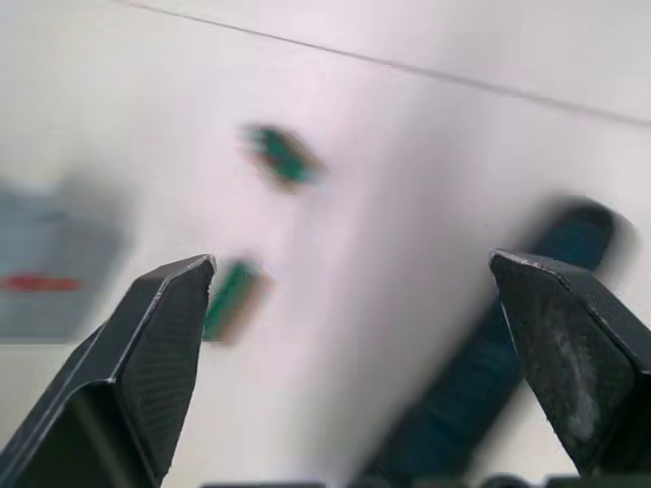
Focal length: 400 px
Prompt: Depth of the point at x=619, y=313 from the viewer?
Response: 66 millimeters

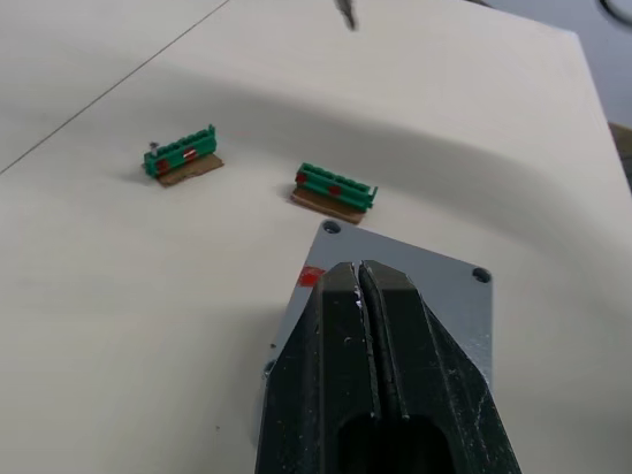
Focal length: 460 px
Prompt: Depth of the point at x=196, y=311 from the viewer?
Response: 192 millimeters

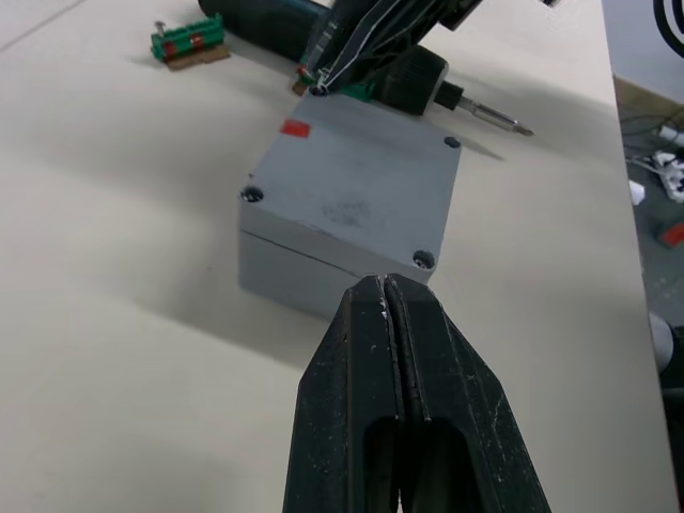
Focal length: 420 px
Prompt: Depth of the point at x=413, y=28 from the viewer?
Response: 193 millimeters

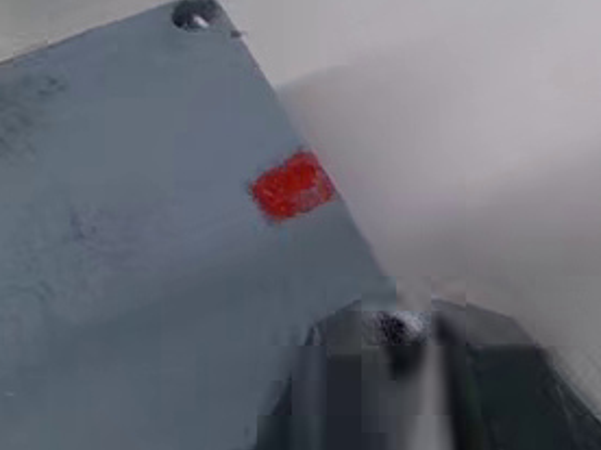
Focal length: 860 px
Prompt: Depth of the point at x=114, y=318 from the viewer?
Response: 118 millimeters

